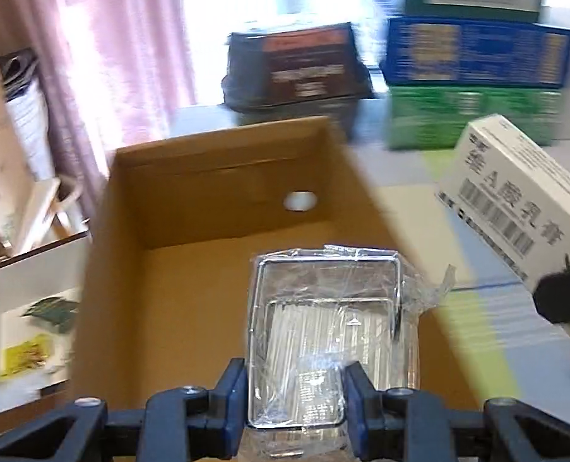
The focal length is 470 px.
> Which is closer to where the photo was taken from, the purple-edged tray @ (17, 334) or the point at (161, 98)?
the purple-edged tray @ (17, 334)
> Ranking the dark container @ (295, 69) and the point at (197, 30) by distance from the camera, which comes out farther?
the point at (197, 30)
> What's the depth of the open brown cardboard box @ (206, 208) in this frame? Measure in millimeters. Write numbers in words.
four hundred sixty-four millimetres
